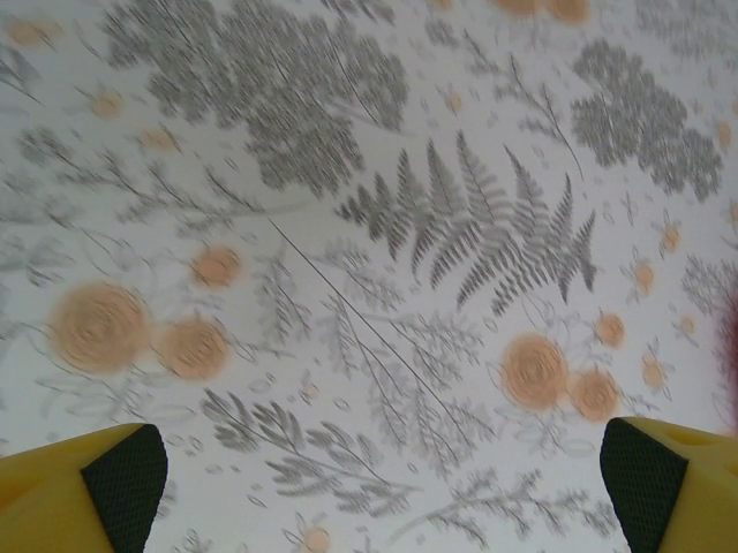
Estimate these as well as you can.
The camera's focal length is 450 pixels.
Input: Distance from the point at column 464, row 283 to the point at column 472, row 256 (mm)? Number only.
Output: 16
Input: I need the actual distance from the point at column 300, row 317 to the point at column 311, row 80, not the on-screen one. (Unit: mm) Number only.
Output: 127
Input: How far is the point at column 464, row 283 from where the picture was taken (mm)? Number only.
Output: 243
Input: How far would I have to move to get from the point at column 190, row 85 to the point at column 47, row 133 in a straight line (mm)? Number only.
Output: 68
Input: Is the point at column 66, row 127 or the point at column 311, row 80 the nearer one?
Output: point at column 66, row 127
